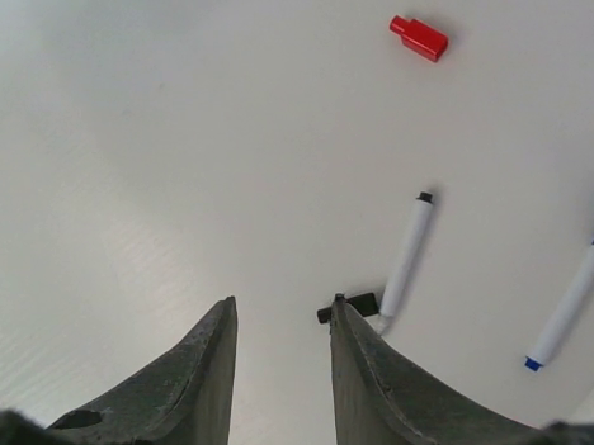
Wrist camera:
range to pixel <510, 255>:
29.5 centimeters.
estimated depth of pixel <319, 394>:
31.5 centimeters.
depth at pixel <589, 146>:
29.1 centimeters.
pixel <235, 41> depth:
36.0 centimeters.
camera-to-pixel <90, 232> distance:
37.5 centimeters.
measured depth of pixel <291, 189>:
33.6 centimeters.
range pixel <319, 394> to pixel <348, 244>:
9.0 centimeters.
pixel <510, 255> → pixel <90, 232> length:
27.0 centimeters.
